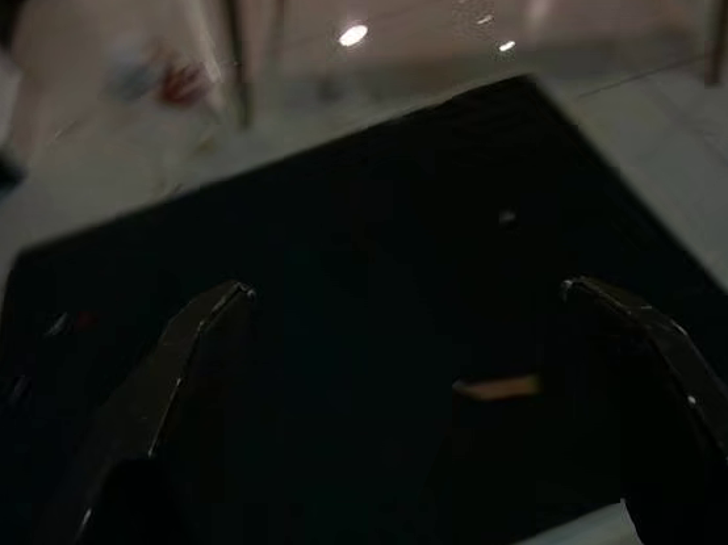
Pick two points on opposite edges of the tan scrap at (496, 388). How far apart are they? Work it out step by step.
Physical span ≈ 12.6 cm
Opposite edges: (458, 392), (540, 385)
Span in the image = √((540 - 458)² + (392 - 385)²) = 82 px
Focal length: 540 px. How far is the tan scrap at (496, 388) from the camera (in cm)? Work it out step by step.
Distance = focal length · physical span / span in the image = 540 · 12.6 / 82 = 83.0 cm
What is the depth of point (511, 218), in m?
1.003
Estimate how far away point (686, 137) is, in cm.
106.3
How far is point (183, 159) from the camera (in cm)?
124.1
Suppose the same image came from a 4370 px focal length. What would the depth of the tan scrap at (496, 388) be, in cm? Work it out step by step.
Distance = focal length · physical span / span in the image = 4370 · 12.6 / 82 = 671.5 cm
